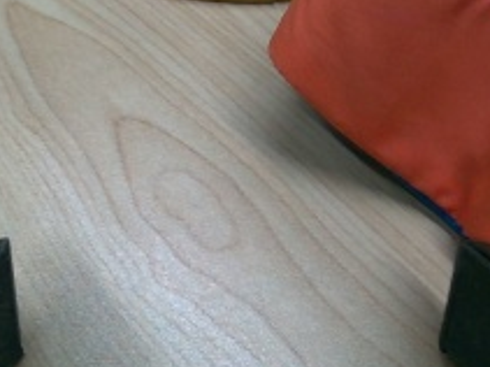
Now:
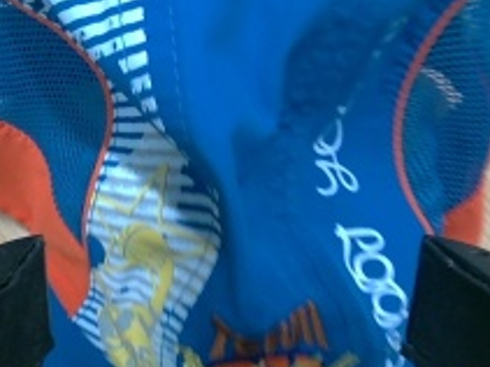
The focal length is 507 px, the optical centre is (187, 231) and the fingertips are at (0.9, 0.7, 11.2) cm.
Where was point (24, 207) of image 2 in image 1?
[455, 165]
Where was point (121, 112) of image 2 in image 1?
out of view
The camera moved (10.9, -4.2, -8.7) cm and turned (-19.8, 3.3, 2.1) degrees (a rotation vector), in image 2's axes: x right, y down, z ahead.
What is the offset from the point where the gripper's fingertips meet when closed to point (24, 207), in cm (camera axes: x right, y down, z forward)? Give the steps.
Match in image 1: (455, 165)
Lens distortion: small
Corrected for the turn = (455, 165) rotated by (19.8, -3.3, -2.1) degrees = (441, -35)
Shift in x = 441 - 24 = 417 px
Pixels from centre = 441 - 187 = 254 px
Depth = (focal length * move right - pixels from centre * move ahead) / shift = (507 * 10.9 - 254 * (-8.7)) / 417 = (5526.3 - (-2209.8)) / 417 = 7736.1 / 417 = 18.6 cm
Right of the camera = (x - centre x) * depth / focal length = (24 - 187) * 18.6 / 507 = -6.0 cm
Down from the camera = (y - centre y) * depth / focal length = (207 - 231) * 18.6 / 507 = -0.9 cm
Offset = (right, down, depth) - fingertips = (-6.0, -0.9, 18.6) - (0.9, 0.7, 11.2) = (-6.9, -1.6, 7.4) cm
Between the fingers? no
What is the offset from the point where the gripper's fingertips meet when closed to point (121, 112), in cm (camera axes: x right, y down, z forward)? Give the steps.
Match in image 1: out of view, so can't triangulate
Depth ~ 11.9 cm
Right of the camera = (x - centre x) * depth / focal length = (121 - 187) * 11.9 / 507 = -1.5 cm
Down from the camera = (y - centre y) * depth / focal length = (112 - 231) * 11.9 / 507 = -2.8 cm
Offset = (right, down, depth) - fingertips = (-1.5, -2.8, 11.9) - (0.9, 0.7, 11.2) = (-2.4, -3.5, 0.7) cm
Between the fingers? no
